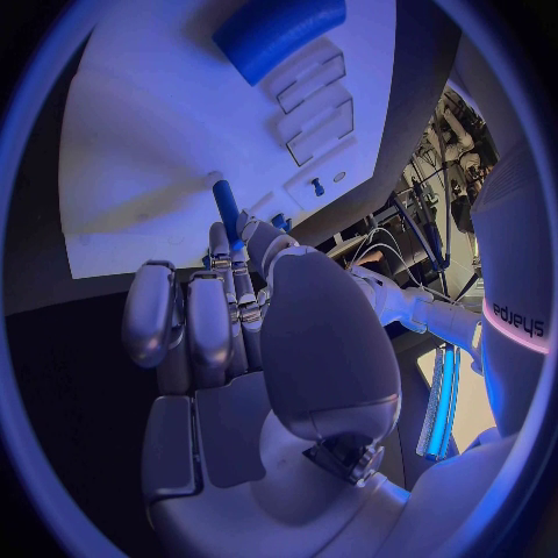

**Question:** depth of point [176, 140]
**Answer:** About 8.3 centimetres

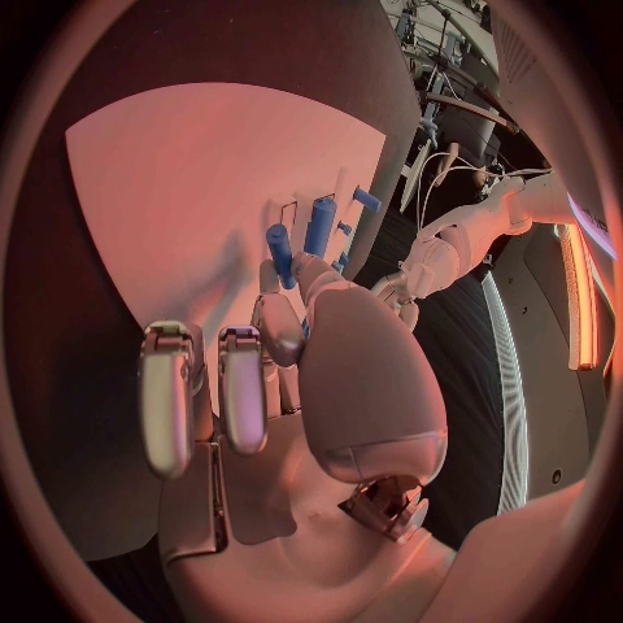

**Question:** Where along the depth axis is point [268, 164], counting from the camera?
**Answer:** About 10.2 centimetres

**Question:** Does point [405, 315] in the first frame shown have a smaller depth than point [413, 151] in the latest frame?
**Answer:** Yes

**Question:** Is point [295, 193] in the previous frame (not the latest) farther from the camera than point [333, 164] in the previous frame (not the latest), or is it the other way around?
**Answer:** Point [295, 193] in the previous frame (not the latest)

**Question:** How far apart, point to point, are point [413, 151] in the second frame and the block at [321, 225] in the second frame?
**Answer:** About 173.8 centimetres

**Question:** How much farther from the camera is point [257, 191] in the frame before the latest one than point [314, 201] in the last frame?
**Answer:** 4.7 centimetres

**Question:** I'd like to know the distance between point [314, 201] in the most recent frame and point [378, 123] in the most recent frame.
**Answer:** About 19.9 centimetres

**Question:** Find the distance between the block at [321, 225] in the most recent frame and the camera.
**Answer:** About 15.3 centimetres

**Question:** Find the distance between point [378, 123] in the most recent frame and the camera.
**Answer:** About 19.9 centimetres

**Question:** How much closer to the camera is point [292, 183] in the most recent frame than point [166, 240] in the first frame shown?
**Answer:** 4.9 centimetres

